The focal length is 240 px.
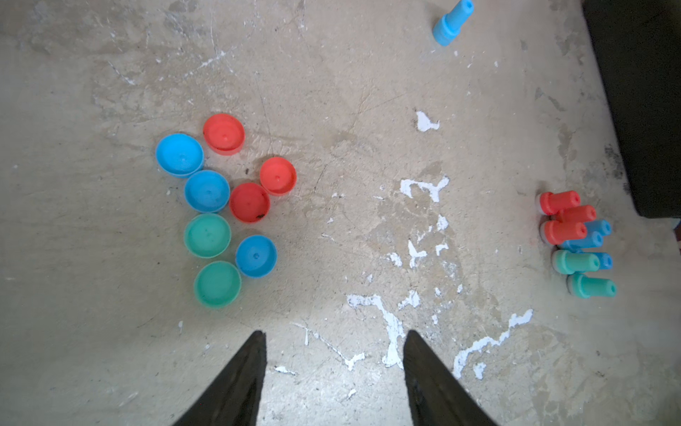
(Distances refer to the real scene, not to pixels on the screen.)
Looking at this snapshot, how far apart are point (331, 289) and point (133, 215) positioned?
0.13 m

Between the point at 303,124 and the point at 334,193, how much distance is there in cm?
5.9

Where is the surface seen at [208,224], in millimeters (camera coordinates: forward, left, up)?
(152, 85, -7)

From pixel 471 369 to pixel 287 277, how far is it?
18.4 cm

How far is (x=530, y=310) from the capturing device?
25.9 centimetres

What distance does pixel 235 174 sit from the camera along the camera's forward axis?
0.17m

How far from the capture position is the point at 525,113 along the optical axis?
0.32 metres

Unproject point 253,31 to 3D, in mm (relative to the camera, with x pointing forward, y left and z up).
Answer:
(190, 71, 138)

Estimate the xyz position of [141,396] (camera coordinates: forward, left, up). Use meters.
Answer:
(0.130, 0.109, -0.094)

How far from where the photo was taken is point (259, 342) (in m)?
0.09

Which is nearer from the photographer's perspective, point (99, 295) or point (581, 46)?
point (99, 295)

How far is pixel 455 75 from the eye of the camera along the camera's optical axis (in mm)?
278

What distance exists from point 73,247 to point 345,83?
0.714ft

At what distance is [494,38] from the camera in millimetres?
323

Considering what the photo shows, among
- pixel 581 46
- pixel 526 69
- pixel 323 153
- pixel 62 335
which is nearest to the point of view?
pixel 62 335

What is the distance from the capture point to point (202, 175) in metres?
0.15

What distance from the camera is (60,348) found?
0.12 metres

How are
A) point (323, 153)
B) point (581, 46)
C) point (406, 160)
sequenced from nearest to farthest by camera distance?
point (323, 153) → point (406, 160) → point (581, 46)

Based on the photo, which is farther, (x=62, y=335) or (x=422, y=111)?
(x=422, y=111)

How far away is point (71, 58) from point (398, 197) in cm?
24.2

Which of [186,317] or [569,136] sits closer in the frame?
[186,317]

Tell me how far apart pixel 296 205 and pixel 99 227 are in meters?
0.12

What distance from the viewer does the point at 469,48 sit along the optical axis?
0.976ft
